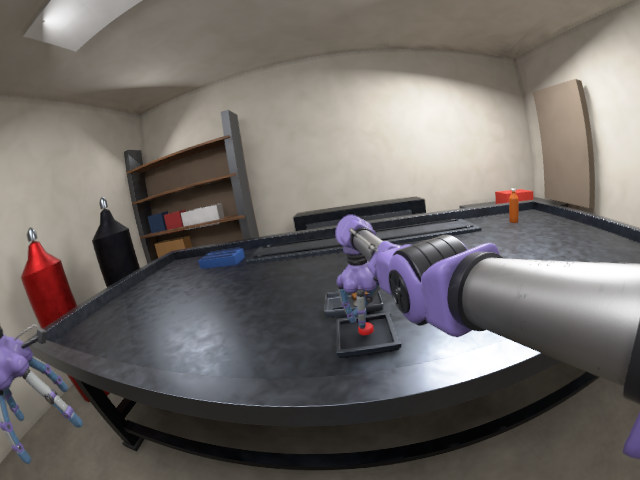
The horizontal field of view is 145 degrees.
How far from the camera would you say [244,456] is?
2.764 ft

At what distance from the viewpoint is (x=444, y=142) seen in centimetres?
287.7

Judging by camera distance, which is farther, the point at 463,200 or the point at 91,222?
the point at 463,200

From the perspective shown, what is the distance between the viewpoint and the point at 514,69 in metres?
2.433

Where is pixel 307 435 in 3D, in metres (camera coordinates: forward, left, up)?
(1.157, 0.072, -1.134)

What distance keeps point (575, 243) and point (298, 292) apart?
168.4 cm

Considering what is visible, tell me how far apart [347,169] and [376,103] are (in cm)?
95.3

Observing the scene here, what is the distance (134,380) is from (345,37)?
3.362 metres

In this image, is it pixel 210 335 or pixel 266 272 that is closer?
pixel 210 335

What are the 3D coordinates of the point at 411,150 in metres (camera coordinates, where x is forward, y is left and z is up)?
(2.943, -1.169, 1.144)

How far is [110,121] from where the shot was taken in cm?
235.6

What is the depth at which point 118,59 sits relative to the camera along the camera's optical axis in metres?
1.437

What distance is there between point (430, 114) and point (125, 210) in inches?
169.33

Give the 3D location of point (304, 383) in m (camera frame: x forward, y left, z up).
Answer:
(0.503, 0.035, -0.322)

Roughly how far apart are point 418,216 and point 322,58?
7.892 feet

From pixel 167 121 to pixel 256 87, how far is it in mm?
1459

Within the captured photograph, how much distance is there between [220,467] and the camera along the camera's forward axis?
0.924 m

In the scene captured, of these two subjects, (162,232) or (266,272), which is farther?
(162,232)

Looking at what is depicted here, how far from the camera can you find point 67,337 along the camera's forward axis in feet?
2.740

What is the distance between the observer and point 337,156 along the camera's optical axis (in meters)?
3.028

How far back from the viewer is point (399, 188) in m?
3.081

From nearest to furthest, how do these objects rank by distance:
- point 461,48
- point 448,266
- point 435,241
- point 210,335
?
point 448,266 < point 435,241 < point 210,335 < point 461,48

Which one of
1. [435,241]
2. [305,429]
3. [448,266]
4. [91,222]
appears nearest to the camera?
[448,266]
